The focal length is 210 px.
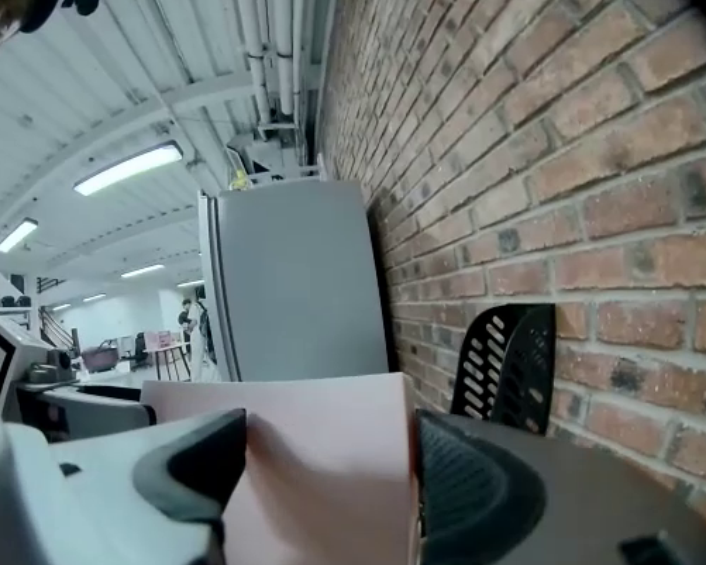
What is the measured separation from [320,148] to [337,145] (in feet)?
1.86

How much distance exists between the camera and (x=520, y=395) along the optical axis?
212 mm

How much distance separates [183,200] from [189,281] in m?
1.87

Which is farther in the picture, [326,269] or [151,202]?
[151,202]

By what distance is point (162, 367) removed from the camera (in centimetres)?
292.0

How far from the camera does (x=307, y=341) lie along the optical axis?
2.033 ft

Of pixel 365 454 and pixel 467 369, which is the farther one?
pixel 467 369

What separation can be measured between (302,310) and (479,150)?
573mm

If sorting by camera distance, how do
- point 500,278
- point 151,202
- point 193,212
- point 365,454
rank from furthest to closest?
point 193,212 > point 151,202 > point 500,278 > point 365,454

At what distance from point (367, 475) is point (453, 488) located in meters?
0.04

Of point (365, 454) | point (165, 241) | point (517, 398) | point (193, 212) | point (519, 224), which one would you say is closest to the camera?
point (365, 454)

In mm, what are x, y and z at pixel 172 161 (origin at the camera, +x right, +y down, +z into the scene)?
(-1451, -1074, 1316)

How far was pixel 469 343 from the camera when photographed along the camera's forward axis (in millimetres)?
288

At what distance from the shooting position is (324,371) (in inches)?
24.50

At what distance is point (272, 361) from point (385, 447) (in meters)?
0.59

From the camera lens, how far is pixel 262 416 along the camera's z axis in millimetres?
96

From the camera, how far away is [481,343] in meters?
0.29

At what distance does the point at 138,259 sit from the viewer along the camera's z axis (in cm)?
330.0

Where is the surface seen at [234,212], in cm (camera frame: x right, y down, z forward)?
(-36.6, -23.2, 60.4)

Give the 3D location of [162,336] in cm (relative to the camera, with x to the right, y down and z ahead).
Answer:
(-343.2, 88.5, 289.0)

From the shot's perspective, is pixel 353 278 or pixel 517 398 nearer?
pixel 517 398

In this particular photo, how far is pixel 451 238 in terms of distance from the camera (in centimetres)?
43.2

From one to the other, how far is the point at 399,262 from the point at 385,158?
0.34 m
